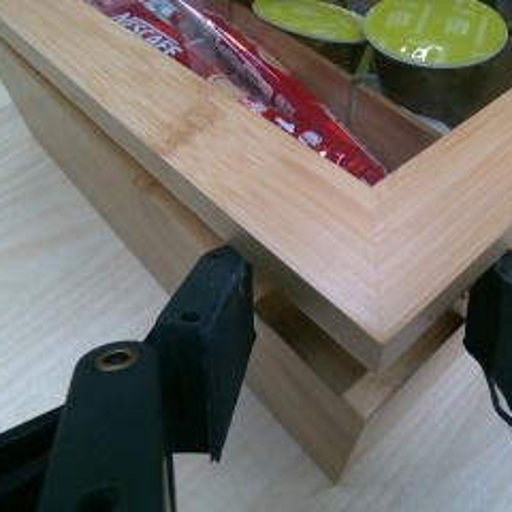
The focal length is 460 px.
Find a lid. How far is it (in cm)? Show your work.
Position in the image: (436, 35)
Edges: (368, 34), (506, 34)
Span in the image = 506 − 368 = 138 px
True span ≈ 5.1 cm
Distance = focal length × true span / span in the image = 460 × 5.1 / 138 = 17.0 cm
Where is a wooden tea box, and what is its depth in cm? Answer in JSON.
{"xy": [370, 254], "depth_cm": 7.9}
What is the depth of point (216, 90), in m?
0.103
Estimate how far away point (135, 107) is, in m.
0.099
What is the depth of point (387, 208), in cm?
8.4
